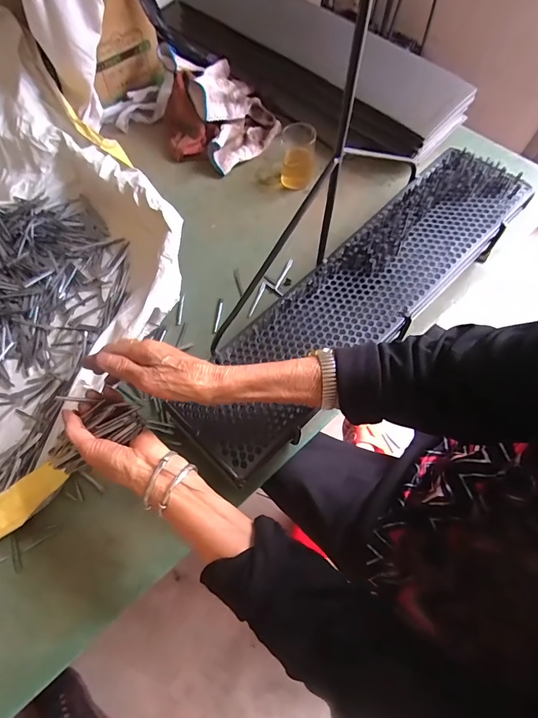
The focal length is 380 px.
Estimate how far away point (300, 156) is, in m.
0.629
